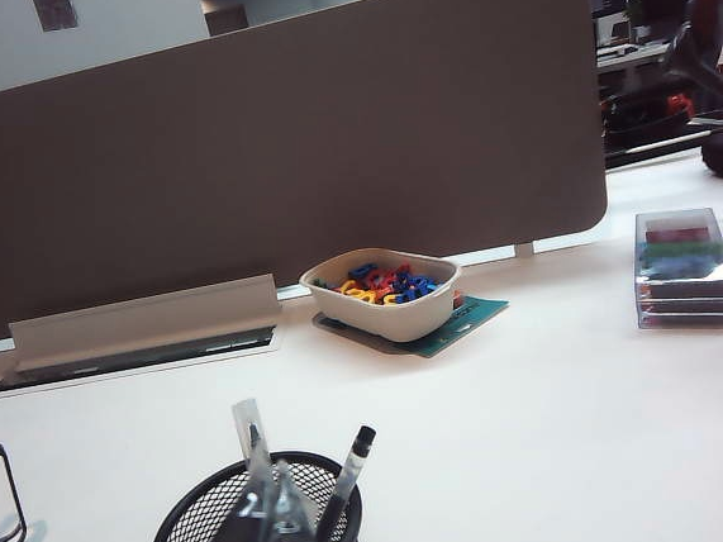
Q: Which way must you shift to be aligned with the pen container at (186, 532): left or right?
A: Left.
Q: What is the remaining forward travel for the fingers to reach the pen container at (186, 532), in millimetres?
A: 93 millimetres.
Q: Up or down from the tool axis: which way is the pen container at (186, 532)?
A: Down.
